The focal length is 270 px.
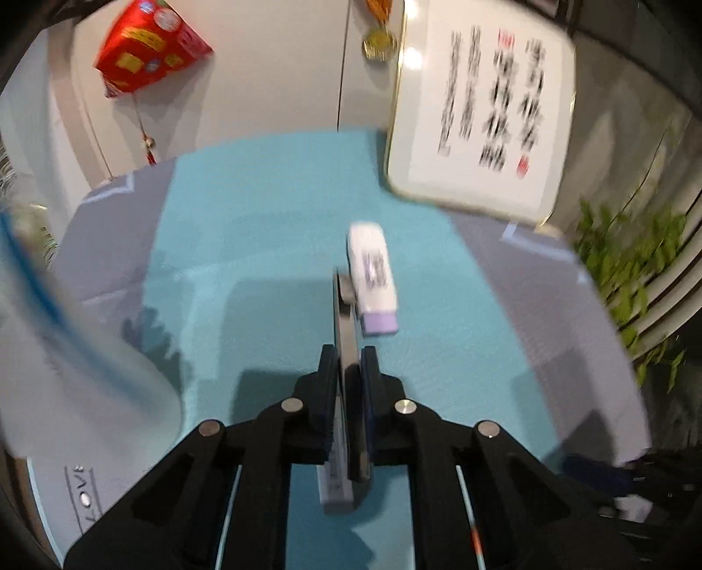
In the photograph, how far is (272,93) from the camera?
0.382m

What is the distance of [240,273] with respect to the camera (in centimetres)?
17.2

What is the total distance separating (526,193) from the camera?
220mm

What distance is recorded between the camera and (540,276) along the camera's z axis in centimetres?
20.1

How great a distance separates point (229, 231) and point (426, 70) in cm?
21.3

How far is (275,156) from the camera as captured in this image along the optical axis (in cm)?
25.7

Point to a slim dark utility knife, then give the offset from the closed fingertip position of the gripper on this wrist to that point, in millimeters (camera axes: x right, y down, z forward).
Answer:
[345,307], offset (-3, -23, 20)

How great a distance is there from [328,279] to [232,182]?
14.7 centimetres

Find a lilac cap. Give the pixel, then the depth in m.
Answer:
[380,323], 0.152 m

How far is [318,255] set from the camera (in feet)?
0.612

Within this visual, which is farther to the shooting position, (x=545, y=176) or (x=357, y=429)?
(x=545, y=176)

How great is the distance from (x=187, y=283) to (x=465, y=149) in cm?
25.2

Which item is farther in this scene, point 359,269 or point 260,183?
point 260,183

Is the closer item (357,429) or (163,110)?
(357,429)

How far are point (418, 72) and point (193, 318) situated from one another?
0.256 metres

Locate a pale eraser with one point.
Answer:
[336, 482]

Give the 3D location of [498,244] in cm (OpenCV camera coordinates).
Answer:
(13.1, -3.7, 21.5)

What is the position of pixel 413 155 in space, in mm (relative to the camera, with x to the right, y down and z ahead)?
(52, -113, 209)

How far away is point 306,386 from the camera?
90 millimetres

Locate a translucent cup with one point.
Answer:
(66,373)

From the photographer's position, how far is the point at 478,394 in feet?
0.466
